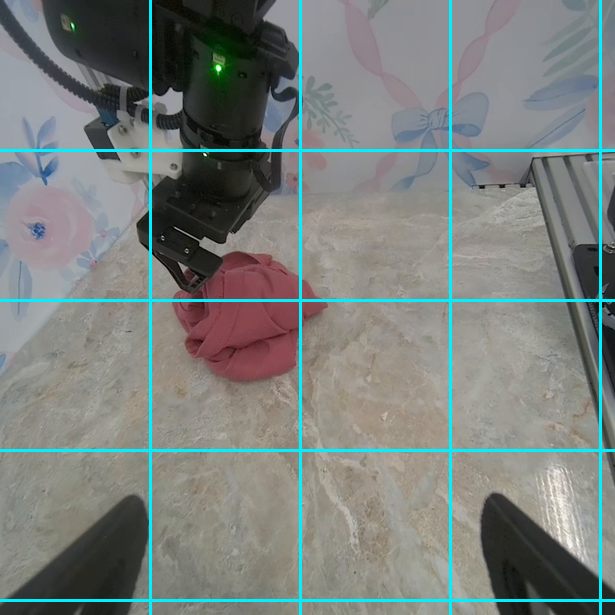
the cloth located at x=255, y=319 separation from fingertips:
28.5 centimeters
